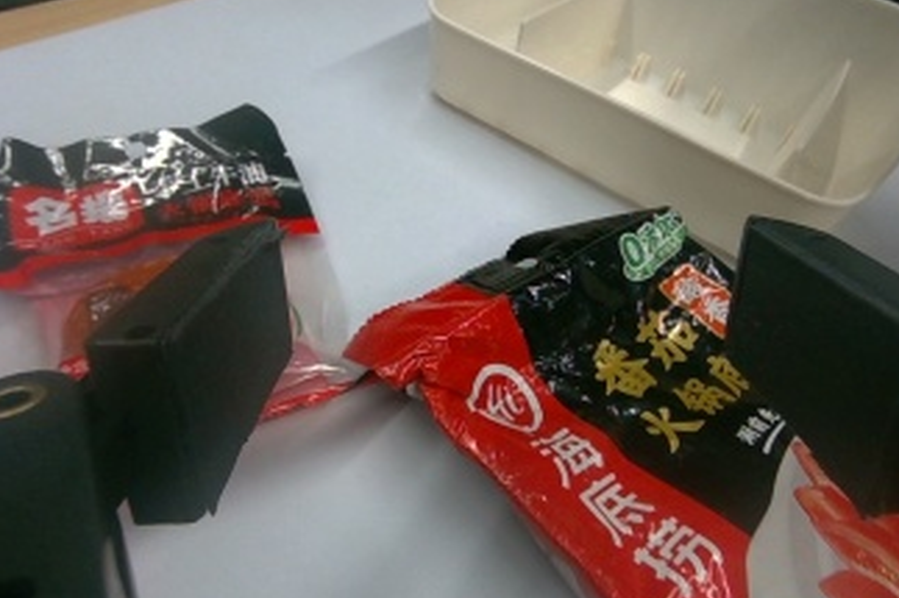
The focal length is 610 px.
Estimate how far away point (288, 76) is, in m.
0.330
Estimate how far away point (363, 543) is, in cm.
17.3
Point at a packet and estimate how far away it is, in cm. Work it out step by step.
Pixel: (558, 354)
Edges: (490, 263), (753, 531)
Size in pixels = √((753 − 490)² + (531 − 263)²) = 375 px
True size ≈ 12.2 cm
Distance from the camera = focal length × true size ÷ size in pixels = 610 × 12.2 ÷ 375 = 19.8 cm
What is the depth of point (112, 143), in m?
0.242
